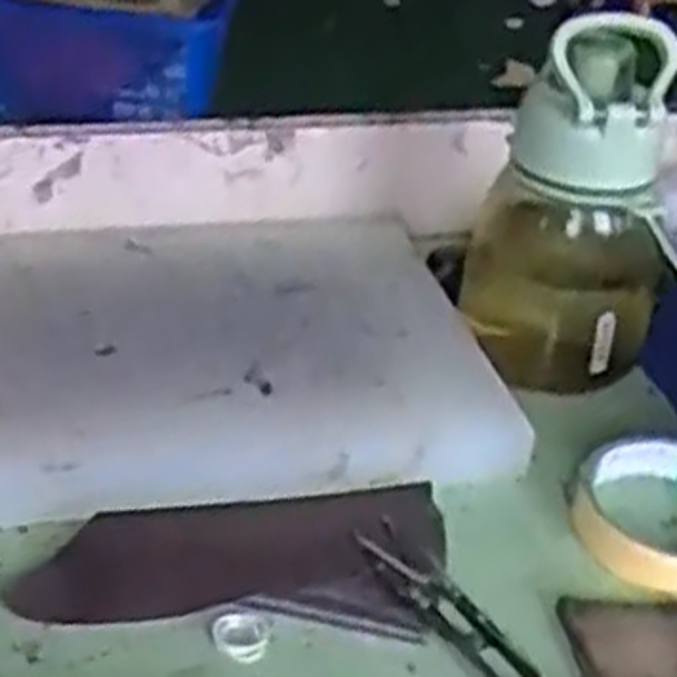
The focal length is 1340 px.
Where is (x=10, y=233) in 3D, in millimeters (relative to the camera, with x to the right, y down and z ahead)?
(-176, -56, 712)

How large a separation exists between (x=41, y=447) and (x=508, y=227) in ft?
0.901

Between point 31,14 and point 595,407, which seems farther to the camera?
point 31,14

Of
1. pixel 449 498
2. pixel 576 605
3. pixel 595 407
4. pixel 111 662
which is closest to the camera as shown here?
pixel 111 662

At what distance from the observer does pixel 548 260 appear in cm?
67.5

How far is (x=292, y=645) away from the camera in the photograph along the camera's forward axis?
0.507 metres

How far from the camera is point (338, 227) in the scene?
75.1cm

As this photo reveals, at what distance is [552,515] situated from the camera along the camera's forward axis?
59.7 cm

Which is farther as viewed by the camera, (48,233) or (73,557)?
(48,233)

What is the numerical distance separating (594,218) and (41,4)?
2.327 metres

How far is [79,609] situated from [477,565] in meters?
0.172

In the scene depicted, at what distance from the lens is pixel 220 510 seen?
0.554 metres

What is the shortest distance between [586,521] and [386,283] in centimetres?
17.7

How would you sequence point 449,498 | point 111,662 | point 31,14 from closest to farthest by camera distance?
point 111,662 < point 449,498 < point 31,14

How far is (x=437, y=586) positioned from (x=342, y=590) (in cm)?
3.9

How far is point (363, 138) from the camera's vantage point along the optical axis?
2.558 feet

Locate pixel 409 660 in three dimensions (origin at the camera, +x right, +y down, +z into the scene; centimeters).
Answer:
(2.7, 12.3, 51.1)

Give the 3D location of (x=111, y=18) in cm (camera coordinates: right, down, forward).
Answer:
(-47.8, -67.3, 283.5)

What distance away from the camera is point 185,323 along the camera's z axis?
64.5 centimetres

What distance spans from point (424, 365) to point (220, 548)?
0.522 ft

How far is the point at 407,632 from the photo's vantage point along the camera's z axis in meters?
0.521

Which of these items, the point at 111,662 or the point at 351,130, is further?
the point at 351,130

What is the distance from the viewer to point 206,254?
28.13 inches
